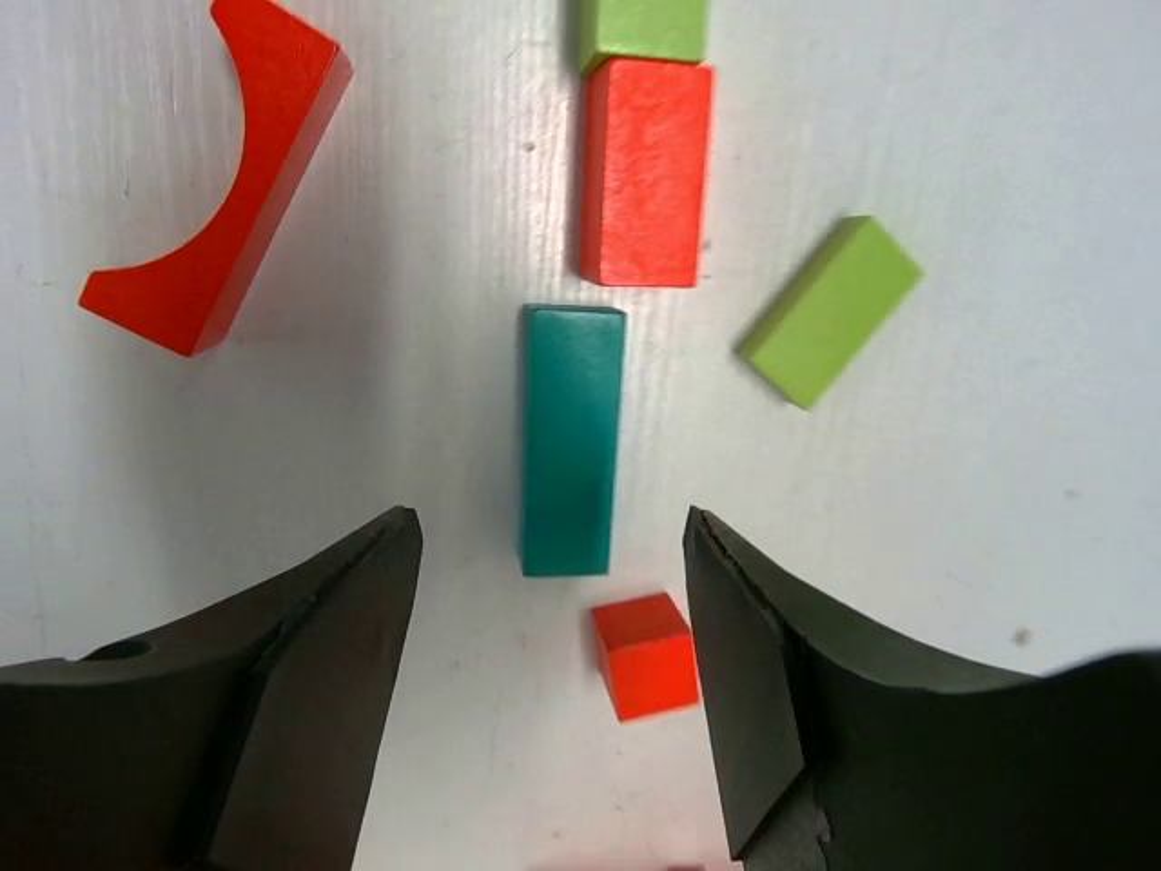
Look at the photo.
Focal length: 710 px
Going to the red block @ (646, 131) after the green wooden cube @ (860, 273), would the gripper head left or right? Left
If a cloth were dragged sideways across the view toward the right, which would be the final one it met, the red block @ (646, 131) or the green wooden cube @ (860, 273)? The green wooden cube
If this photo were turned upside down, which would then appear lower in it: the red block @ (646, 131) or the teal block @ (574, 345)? The red block
